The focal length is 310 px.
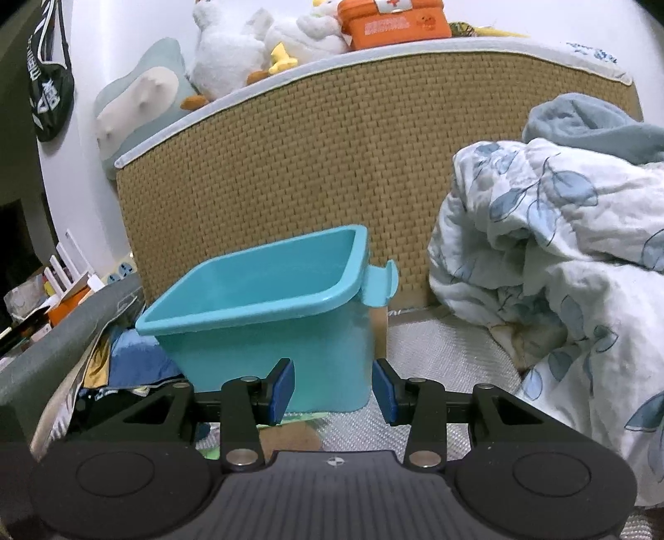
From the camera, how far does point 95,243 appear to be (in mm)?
623

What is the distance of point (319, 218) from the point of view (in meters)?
0.506

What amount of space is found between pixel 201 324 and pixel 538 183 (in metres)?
0.316

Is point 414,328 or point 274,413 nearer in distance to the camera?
point 274,413

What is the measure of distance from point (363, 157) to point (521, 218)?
32.6cm

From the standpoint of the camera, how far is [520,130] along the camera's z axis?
40.2 centimetres

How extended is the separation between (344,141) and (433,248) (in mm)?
227

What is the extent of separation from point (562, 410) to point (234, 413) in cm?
25.1

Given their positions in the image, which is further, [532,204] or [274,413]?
[532,204]

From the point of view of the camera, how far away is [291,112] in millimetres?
451

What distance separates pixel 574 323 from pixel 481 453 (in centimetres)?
20.3

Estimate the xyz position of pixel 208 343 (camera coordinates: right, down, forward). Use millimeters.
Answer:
(-126, 49, 296)

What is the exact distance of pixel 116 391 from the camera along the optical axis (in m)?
0.380

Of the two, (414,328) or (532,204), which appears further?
(414,328)

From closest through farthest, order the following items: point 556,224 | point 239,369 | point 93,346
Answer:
1. point 556,224
2. point 239,369
3. point 93,346

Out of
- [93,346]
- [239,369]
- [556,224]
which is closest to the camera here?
[556,224]

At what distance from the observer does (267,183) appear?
19.78 inches

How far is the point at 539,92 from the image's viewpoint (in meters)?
0.366

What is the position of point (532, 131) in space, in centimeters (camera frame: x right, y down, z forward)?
(25.2, -20.6, 28.9)

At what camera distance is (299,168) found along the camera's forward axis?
48.4 centimetres

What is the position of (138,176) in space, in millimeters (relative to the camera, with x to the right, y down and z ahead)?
(-410, -250, 526)

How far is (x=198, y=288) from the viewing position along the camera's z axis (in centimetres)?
42.1

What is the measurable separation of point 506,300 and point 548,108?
0.248 meters
